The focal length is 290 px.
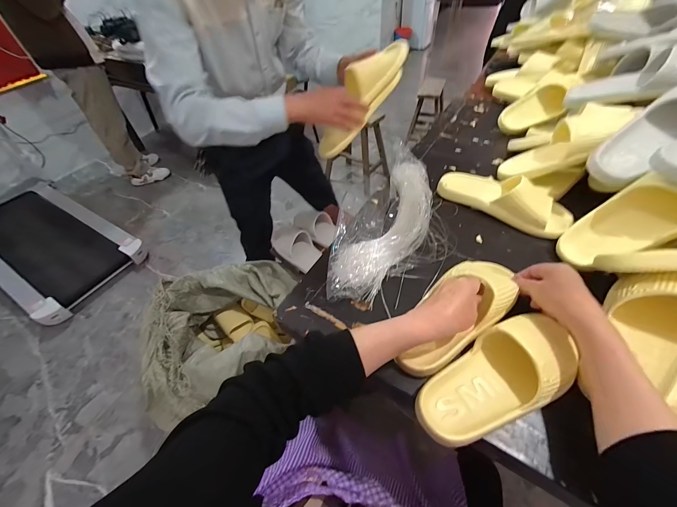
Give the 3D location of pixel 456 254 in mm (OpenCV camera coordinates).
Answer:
(221, 3, 538)

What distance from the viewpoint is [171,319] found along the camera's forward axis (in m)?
0.861

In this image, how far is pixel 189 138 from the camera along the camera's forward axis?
2.146 ft

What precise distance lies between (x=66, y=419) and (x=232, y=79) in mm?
1587

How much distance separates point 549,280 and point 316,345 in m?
0.322

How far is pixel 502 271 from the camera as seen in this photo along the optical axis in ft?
1.541

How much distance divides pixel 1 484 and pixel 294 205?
1.936 meters

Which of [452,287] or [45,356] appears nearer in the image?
[452,287]

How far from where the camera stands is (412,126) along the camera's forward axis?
8.575 ft

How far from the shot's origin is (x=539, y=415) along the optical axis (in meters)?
0.357

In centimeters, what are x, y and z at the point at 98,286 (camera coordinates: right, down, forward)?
(-148.6, 20.6, 177.4)

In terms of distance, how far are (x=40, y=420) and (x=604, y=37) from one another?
8.149 feet

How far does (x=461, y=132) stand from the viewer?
0.847m

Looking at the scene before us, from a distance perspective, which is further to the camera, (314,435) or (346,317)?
(314,435)

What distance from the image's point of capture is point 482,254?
1.774 feet

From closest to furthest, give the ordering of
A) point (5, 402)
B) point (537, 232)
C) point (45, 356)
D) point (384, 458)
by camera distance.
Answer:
1. point (537, 232)
2. point (384, 458)
3. point (5, 402)
4. point (45, 356)

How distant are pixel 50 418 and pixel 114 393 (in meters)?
0.272

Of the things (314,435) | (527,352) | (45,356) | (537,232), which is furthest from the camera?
(45,356)

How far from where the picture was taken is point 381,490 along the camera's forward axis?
1.736 ft

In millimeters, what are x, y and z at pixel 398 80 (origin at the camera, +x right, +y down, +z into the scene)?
(142, -412, 682)

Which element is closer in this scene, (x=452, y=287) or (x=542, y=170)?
(x=452, y=287)

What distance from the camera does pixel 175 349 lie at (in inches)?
31.41

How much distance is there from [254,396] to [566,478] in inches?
13.91
